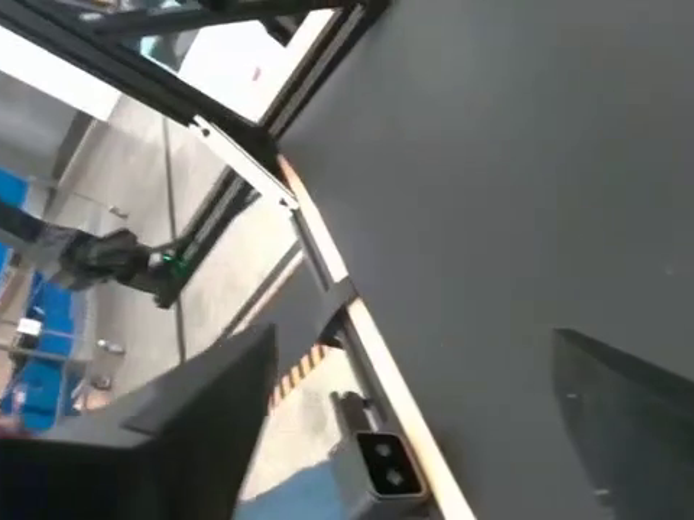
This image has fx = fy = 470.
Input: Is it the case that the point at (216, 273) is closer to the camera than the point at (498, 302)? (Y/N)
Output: N
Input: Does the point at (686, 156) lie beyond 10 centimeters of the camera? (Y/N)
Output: Y
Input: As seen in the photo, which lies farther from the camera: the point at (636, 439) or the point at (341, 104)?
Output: The point at (341, 104)
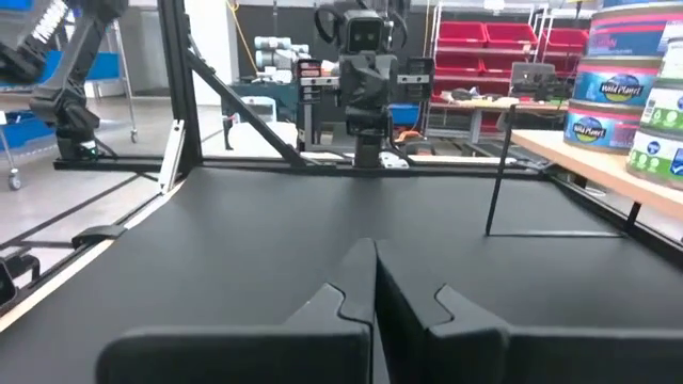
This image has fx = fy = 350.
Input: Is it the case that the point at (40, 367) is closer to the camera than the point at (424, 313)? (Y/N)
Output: N
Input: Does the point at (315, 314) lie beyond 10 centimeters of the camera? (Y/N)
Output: N
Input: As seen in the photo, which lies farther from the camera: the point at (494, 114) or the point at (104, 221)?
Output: The point at (494, 114)
